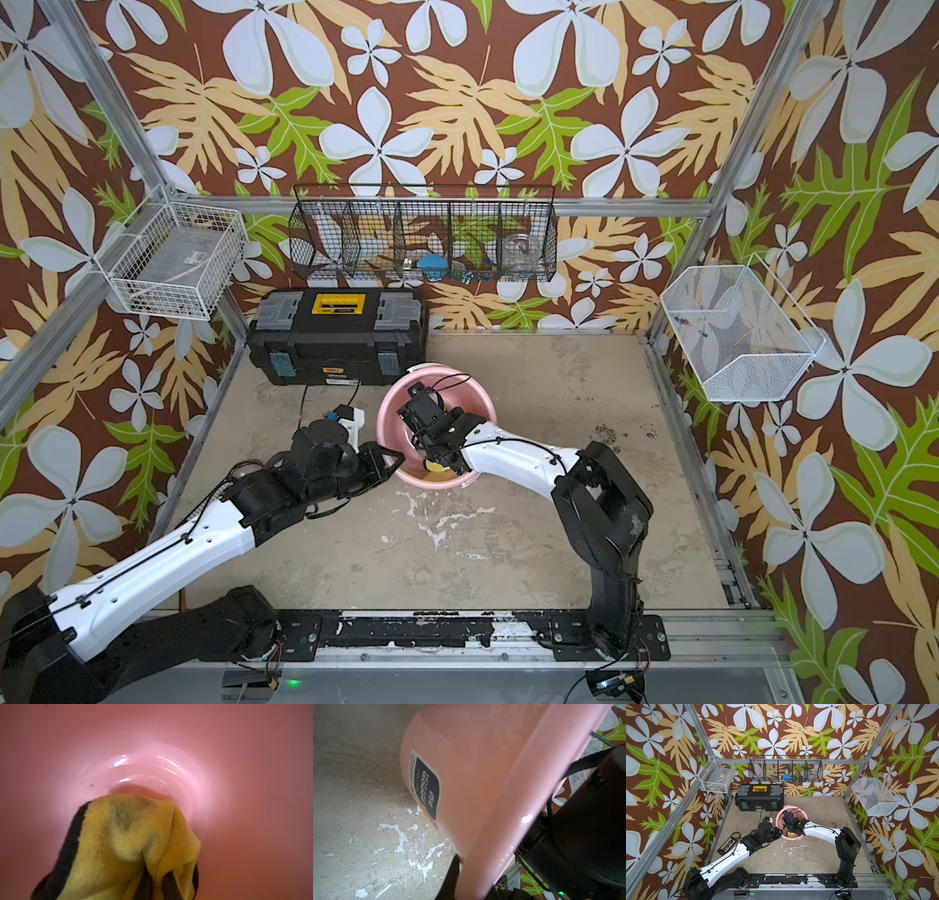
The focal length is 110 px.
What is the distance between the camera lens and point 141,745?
0.09 metres

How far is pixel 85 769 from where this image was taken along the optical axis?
0.10 metres

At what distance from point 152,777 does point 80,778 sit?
6.5 centimetres

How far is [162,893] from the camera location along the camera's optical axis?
7.5 cm

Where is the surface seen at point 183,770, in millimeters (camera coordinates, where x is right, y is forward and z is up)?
(26, 104, 27)

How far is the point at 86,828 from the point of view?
8.0 cm

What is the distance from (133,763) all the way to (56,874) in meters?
0.09

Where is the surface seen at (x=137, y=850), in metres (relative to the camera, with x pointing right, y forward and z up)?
(-0.015, 0.090, -0.037)

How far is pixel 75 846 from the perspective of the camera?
75 millimetres

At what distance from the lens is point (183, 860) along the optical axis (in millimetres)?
95

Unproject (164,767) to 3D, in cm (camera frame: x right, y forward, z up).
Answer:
(0.9, 10.3, 2.9)

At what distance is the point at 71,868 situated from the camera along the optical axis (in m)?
0.07

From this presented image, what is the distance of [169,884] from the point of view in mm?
72

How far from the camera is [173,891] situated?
0.07 meters
